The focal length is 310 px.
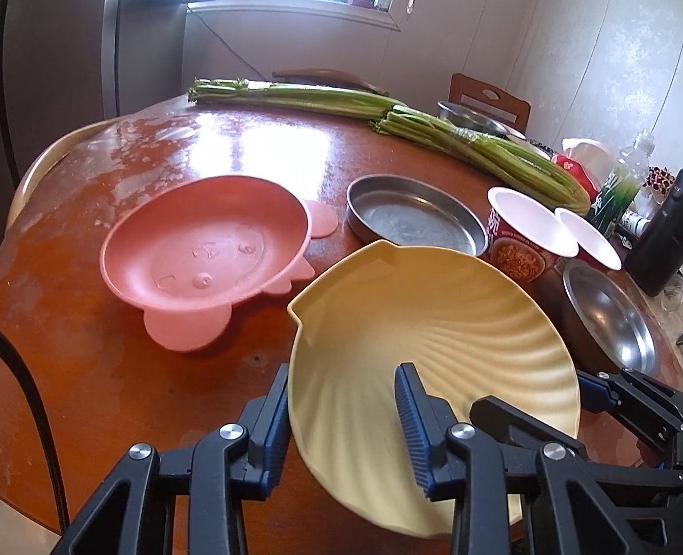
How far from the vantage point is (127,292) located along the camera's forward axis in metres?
0.148

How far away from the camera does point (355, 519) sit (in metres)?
0.115

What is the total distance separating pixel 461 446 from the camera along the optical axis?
6.9 centimetres

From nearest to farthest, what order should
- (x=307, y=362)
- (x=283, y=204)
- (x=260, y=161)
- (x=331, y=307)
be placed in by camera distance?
(x=307, y=362) < (x=331, y=307) < (x=283, y=204) < (x=260, y=161)

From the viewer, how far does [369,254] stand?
158mm

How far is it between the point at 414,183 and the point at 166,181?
26.6 centimetres

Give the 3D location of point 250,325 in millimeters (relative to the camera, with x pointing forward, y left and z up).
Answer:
(183, 55, -29)

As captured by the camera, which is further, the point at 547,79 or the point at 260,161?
the point at 547,79

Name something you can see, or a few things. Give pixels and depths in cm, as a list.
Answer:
- table (261, 149): 36.3 cm

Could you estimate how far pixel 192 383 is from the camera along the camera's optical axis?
147 mm

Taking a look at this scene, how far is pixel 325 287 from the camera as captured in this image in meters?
0.142

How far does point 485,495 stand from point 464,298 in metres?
0.130

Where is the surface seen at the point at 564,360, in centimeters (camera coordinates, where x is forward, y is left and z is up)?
(13.0, -11.8, -4.3)

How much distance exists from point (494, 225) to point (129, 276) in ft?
0.989

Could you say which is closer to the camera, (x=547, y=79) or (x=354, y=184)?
(x=354, y=184)

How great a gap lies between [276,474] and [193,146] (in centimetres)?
39.4

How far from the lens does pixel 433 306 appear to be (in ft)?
0.545

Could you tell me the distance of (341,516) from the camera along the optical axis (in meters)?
0.115
